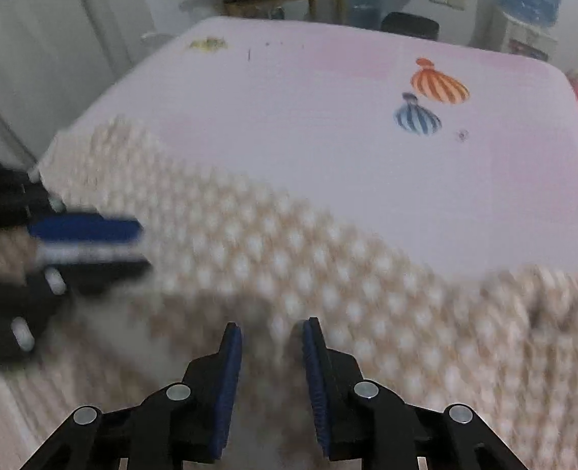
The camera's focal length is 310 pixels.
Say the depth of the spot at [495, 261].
15.1 centimetres
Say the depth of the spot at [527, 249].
14.9 centimetres
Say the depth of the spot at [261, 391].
11.1 centimetres
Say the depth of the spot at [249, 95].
27.5 centimetres
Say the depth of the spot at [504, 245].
15.5 centimetres
